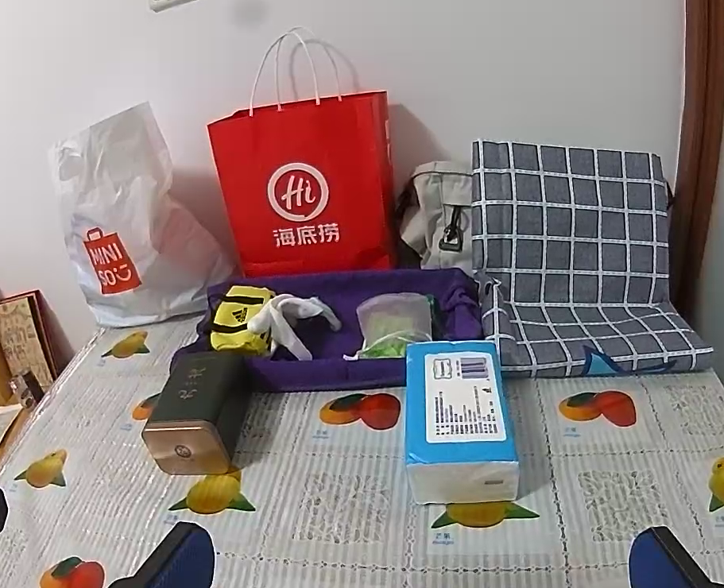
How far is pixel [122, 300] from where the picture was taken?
About 686 millimeters.
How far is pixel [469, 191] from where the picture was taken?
About 639 millimeters.
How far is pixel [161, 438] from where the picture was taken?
About 424 millimeters.
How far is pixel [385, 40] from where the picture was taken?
About 666 millimeters.
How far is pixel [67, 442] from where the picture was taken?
About 512 millimeters.
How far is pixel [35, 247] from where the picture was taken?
About 876 millimeters.
